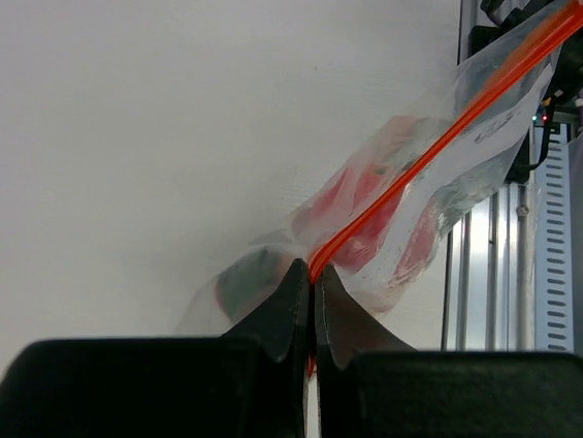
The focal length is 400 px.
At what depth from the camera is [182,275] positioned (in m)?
0.416

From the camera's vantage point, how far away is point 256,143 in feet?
1.486

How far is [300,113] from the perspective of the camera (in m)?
0.462

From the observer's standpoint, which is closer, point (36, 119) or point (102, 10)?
point (36, 119)

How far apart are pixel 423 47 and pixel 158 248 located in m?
0.389

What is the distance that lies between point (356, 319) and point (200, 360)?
60 millimetres

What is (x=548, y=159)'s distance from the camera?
441 millimetres

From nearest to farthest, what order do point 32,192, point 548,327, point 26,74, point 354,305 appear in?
point 354,305, point 548,327, point 32,192, point 26,74

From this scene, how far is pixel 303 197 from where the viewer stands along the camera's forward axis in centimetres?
43.5

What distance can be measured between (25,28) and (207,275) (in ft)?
1.252

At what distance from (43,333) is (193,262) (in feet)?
0.521

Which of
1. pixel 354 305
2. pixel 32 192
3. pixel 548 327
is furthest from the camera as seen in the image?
pixel 32 192

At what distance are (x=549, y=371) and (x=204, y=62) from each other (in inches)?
19.96

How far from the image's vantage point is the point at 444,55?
479 millimetres

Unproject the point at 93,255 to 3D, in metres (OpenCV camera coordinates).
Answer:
(-0.204, 0.038, 0.423)

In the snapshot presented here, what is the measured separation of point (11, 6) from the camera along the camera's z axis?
0.505 meters

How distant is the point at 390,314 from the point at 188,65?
364 millimetres

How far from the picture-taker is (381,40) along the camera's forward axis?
48.6 centimetres

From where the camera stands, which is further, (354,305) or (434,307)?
(434,307)

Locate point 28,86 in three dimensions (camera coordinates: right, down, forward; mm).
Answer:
(-305, -154, 476)

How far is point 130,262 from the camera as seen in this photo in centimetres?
42.1

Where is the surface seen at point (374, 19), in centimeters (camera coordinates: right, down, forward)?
(10.3, -24.9, 49.4)
